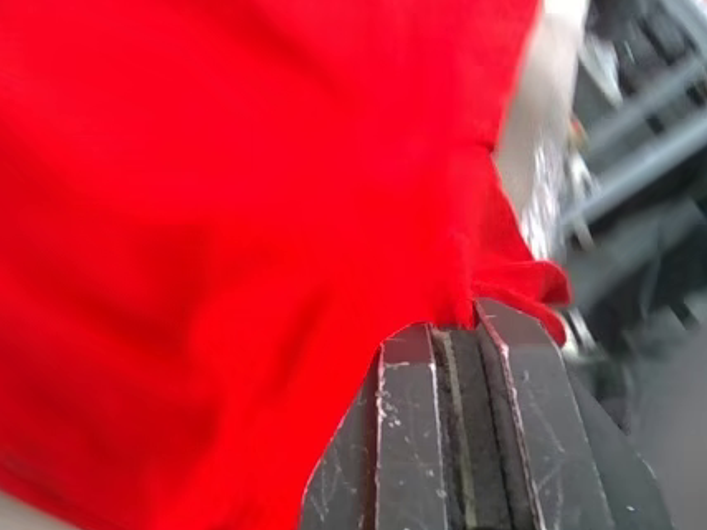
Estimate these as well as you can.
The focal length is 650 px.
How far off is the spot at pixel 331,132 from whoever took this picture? 18.8 centimeters.
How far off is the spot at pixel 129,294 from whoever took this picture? 15.8 centimeters.
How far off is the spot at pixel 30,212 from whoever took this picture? 16.1 centimeters.
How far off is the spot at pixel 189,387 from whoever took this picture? 14.7 centimeters.
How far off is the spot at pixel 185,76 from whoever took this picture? 19.1 centimeters.
